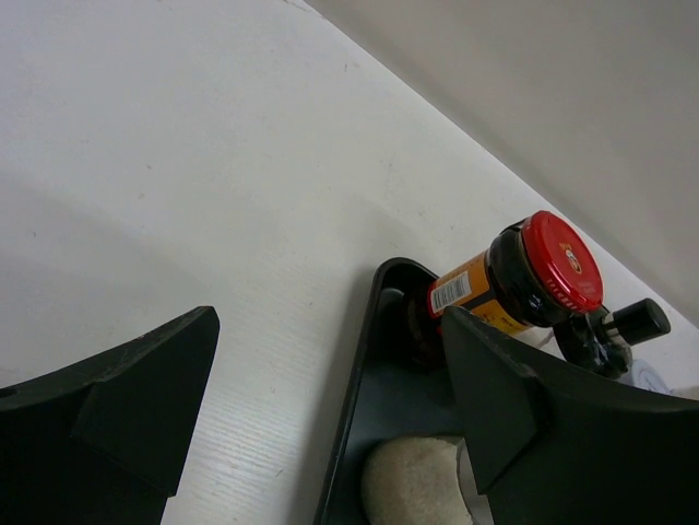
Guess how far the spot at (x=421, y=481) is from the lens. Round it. Around 22 cm.
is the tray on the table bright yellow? no, the tray is black.
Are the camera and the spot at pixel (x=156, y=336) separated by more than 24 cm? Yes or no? No.
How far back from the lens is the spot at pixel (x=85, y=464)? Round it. Around 8 cm.
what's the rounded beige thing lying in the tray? looks like a stone or something similar
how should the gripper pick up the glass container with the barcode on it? grip it firmly around its sides, keeping it upright
